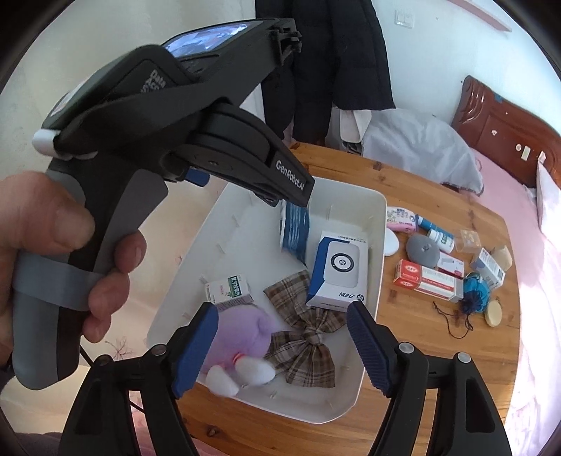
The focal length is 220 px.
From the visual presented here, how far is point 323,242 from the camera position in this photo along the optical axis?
0.32 m

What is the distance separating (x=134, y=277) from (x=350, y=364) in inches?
13.69

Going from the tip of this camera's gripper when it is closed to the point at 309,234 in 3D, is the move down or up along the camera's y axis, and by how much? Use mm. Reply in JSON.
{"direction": "up", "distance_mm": 53}

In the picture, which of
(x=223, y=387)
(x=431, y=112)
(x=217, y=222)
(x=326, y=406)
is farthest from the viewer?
(x=431, y=112)

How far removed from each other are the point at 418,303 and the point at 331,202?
0.22m

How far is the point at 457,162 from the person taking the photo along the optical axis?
0.59m

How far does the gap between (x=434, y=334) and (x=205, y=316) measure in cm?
34.3

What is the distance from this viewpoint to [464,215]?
383 millimetres

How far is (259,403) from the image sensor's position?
0.19 metres

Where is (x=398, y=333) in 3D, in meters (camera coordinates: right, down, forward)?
(0.170, 0.134, 0.274)

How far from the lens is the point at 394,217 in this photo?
0.35 m

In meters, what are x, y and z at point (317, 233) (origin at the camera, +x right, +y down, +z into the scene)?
(0.054, -0.019, 0.365)

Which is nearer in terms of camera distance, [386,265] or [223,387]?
[223,387]

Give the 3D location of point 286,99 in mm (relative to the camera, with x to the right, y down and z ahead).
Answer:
(2, -411, 513)

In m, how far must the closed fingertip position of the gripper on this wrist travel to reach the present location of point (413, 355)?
0.08

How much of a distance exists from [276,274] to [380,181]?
1.036ft

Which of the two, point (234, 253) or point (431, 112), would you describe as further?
point (431, 112)

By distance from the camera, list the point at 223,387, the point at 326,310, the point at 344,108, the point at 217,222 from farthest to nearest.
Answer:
the point at 344,108 > the point at 217,222 > the point at 326,310 > the point at 223,387

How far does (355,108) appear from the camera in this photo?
52.8cm

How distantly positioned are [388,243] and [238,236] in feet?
0.84

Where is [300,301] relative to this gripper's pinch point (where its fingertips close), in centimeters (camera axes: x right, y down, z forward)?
(1.9, 4.4, 16.6)

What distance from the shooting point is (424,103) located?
0.77 m

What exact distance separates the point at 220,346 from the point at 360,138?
709 millimetres

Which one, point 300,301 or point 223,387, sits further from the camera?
point 300,301

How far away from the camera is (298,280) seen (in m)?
0.32

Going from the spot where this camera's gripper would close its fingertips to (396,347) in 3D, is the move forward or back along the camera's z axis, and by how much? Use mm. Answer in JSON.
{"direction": "back", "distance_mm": 56}

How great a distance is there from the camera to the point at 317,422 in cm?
16.5
